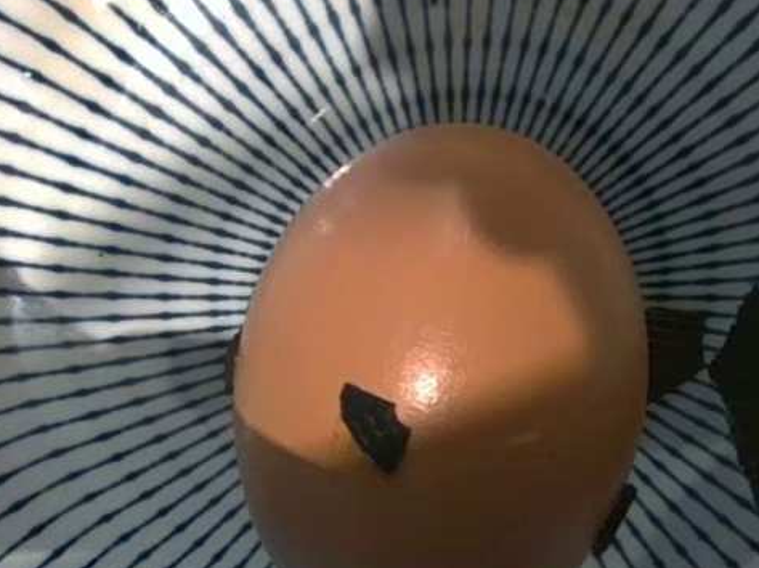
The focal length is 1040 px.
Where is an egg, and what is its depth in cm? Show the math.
Pixel: (440, 379)
Edge pixels: (249, 306), (630, 469)
Size in pixels = sqrt((630 - 249)^2 + (469 - 306)^2) = 414 px
Physical size: about 4.1 cm
Depth = focal length * physical size / size in pixels = 1040 * 4.1 / 414 = 10.3 cm
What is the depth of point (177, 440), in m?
0.146
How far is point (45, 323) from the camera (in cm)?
14.0
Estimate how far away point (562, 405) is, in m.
0.096
